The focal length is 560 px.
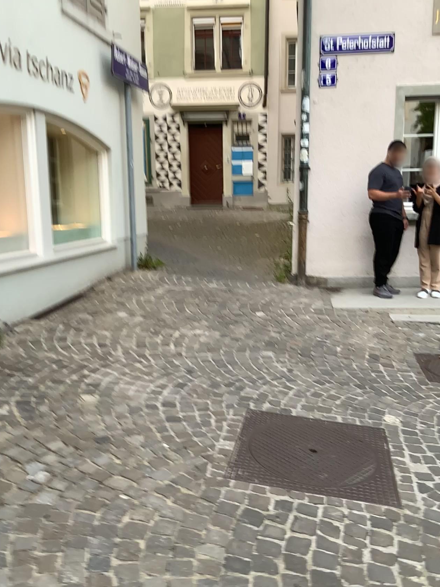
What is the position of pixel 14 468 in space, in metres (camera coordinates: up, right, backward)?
(-0.82, -0.97, -2.63)

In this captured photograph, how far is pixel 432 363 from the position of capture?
443 cm

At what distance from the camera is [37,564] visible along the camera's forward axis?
2.02 metres

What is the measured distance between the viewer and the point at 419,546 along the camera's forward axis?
2.29 metres

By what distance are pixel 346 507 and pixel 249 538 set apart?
0.51m

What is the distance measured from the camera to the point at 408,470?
284 centimetres

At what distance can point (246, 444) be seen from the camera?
3004 millimetres

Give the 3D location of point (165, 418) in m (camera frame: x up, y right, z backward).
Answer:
(-0.72, -0.31, -3.22)

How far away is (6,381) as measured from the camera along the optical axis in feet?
11.7

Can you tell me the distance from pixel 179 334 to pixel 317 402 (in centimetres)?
154

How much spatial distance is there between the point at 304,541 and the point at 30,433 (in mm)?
1531

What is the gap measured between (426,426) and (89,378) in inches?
84.7

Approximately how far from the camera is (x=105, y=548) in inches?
83.6

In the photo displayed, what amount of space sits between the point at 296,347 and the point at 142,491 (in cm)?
233

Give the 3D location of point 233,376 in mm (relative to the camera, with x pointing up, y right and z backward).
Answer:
(-582, 96, -3911)

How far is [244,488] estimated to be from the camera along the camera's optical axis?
2584 mm

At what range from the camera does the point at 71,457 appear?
2747 millimetres

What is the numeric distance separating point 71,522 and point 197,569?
0.56m
